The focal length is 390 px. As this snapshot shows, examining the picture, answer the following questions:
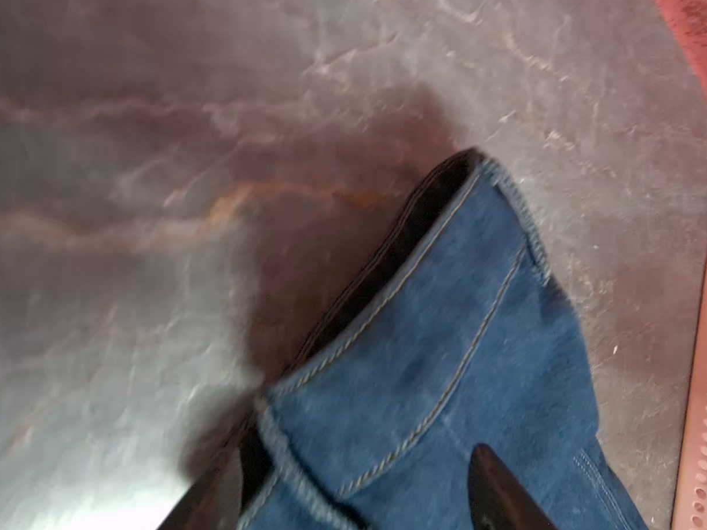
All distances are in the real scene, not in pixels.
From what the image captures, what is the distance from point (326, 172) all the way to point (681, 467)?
555mm

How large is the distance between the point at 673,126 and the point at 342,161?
387 millimetres

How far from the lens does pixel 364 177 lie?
0.174 metres

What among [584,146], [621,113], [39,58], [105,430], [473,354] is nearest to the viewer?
[39,58]

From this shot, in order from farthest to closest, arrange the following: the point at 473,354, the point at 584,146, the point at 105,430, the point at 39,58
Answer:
the point at 584,146 → the point at 473,354 → the point at 105,430 → the point at 39,58

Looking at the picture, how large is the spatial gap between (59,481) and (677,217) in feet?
1.697

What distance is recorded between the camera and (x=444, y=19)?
7.55 inches

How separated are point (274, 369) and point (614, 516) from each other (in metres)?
0.279

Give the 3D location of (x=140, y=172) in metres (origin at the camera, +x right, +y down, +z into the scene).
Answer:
(-0.069, -0.028, 0.124)

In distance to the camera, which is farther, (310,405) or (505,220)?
(505,220)

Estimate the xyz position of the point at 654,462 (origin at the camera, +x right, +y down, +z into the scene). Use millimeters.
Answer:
(316, 194, 419)

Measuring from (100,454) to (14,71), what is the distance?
109 mm

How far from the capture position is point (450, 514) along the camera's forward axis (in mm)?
157

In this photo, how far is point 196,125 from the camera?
0.132 m

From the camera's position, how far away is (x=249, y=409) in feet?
0.507

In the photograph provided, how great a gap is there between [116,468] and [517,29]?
0.909 feet

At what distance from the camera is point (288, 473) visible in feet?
0.410

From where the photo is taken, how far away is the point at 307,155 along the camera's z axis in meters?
0.157

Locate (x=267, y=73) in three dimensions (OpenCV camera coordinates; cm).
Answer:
(-3.3, -6.8, 14.4)

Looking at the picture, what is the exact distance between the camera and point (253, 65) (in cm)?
14.1

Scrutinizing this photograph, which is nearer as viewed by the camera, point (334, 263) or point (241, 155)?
point (241, 155)

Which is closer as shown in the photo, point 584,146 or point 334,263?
point 334,263

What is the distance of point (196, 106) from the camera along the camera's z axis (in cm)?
13.2
